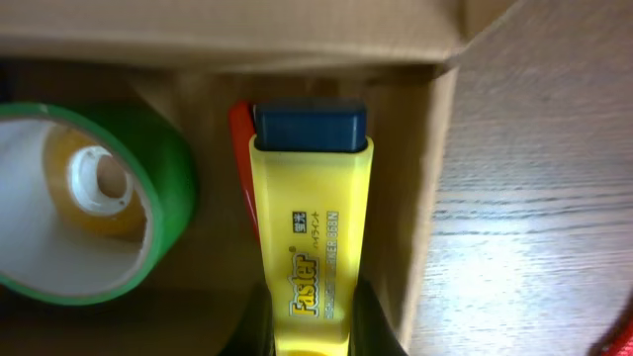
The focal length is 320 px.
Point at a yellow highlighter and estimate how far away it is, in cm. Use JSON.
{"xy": [311, 144], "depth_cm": 6.8}
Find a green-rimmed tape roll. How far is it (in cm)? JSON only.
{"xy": [89, 233], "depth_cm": 17.2}
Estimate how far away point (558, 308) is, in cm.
20.9
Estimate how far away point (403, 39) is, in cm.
7.2
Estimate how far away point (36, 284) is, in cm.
14.3
